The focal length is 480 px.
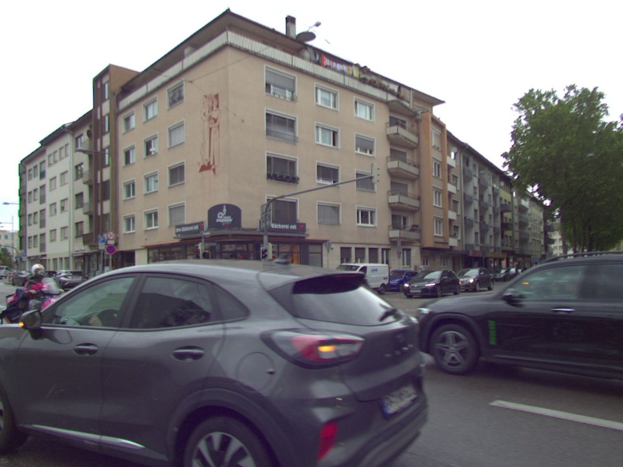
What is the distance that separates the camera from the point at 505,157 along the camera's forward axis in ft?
167

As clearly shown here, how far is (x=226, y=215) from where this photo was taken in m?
29.3

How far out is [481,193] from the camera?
210 feet

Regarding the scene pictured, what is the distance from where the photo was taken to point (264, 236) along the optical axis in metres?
26.1

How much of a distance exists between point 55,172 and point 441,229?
42667mm

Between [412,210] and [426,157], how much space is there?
4998 mm

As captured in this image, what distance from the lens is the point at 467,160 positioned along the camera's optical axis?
5933cm

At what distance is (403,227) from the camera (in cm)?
4360

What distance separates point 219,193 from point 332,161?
10.1 metres

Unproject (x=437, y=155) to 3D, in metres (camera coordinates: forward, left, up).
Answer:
(47.55, -12.26, 7.40)

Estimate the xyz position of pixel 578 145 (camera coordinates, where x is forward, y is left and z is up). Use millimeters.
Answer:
(44955, -24444, 7830)

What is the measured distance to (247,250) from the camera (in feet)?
98.4

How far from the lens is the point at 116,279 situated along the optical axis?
4557 cm

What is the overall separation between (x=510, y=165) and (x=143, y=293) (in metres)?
41.8

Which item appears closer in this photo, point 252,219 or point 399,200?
point 252,219

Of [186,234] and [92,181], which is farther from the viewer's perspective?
[92,181]

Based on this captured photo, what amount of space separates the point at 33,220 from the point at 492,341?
2612 inches

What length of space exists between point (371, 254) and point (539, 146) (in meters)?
19.7

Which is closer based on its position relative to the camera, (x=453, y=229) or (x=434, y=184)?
(x=434, y=184)

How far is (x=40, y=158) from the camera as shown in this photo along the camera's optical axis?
5664 cm

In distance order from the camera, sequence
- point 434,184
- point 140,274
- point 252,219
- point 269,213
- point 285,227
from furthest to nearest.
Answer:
point 434,184
point 140,274
point 285,227
point 252,219
point 269,213

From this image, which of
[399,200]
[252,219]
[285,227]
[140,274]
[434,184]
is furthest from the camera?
[434,184]

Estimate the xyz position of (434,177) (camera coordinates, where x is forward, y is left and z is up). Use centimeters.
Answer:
(4658, -1178, 523)
